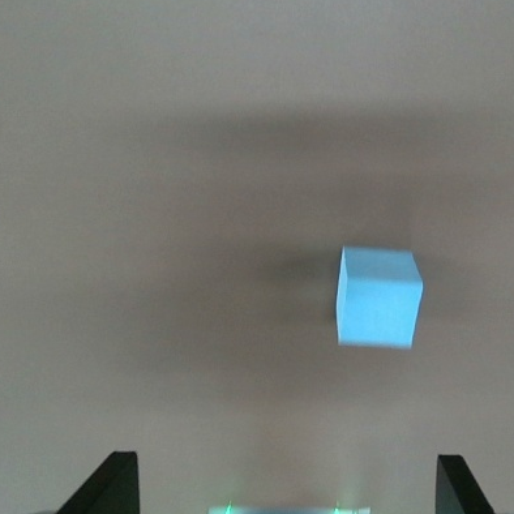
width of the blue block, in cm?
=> 6.4 cm
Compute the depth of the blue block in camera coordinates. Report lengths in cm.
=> 39.9 cm
